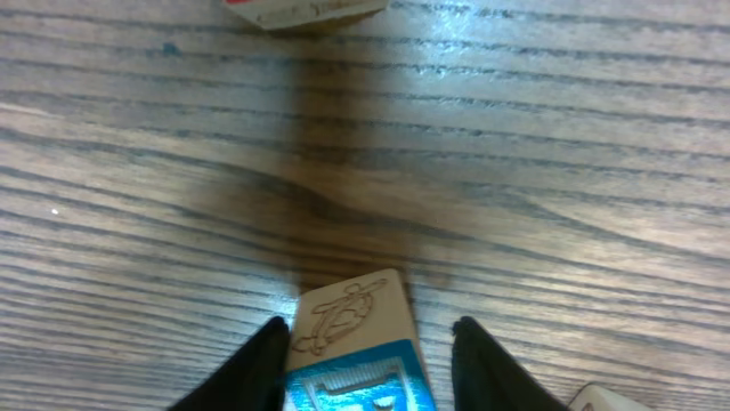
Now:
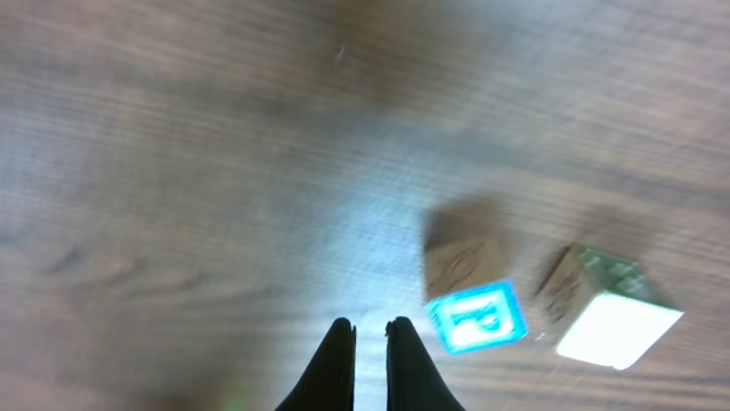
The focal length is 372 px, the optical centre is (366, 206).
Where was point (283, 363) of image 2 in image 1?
out of view
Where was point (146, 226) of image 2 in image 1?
out of view
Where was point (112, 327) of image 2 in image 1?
out of view
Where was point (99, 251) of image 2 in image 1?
out of view
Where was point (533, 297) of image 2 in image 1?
out of view
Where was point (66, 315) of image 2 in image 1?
out of view
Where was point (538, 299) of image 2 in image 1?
out of view
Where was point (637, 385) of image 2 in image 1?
out of view
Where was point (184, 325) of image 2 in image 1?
out of view
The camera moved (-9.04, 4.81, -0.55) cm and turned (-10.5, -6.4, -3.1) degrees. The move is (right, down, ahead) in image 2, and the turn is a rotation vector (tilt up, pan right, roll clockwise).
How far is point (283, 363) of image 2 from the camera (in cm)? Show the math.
Same point in image 1: out of view, so can't triangulate
Depth ≈ 20.4 cm
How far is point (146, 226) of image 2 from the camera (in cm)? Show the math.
Same point in image 1: out of view, so can't triangulate
Depth ≈ 16.5 cm
